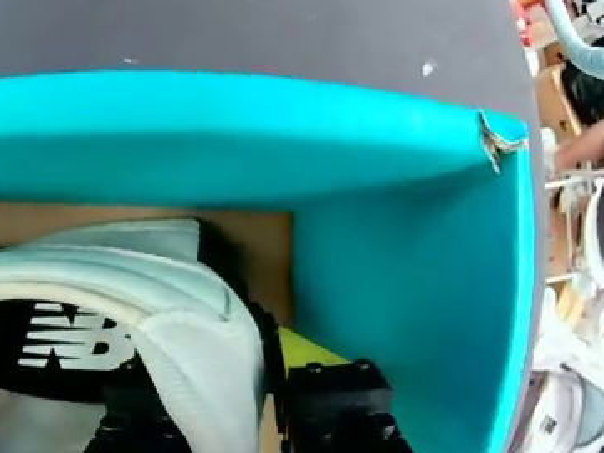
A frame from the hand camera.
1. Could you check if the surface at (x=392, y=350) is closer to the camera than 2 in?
No
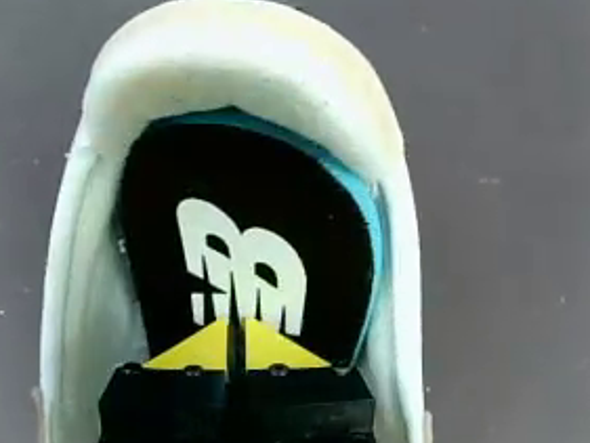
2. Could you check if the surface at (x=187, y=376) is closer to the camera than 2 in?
No
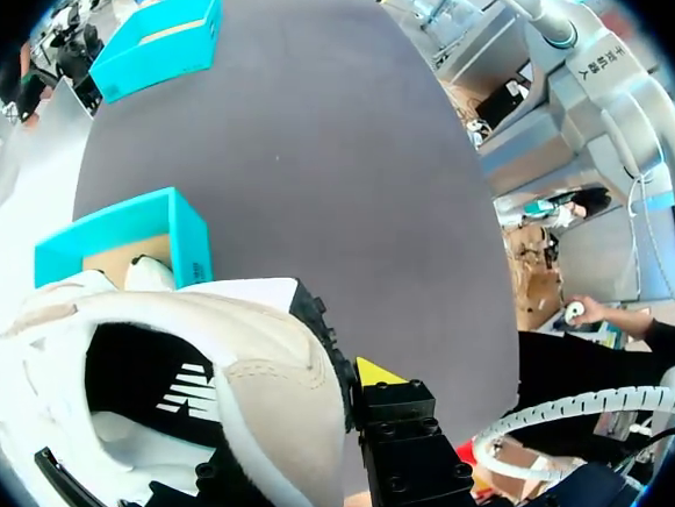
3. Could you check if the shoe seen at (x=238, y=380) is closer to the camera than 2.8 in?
Yes
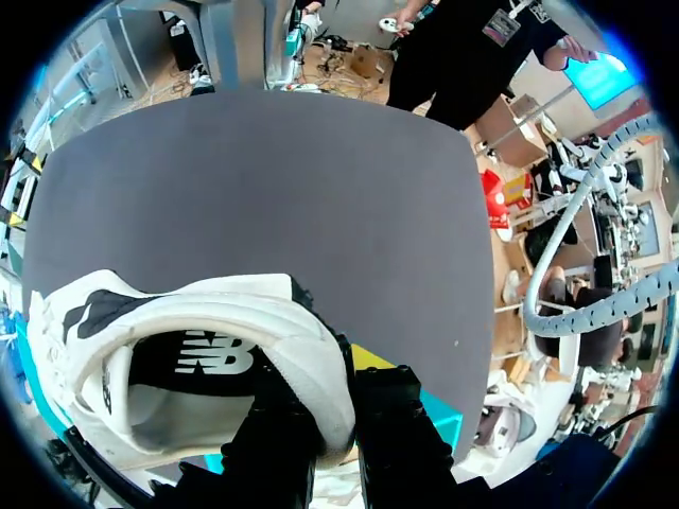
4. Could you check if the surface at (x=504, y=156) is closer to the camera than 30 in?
No
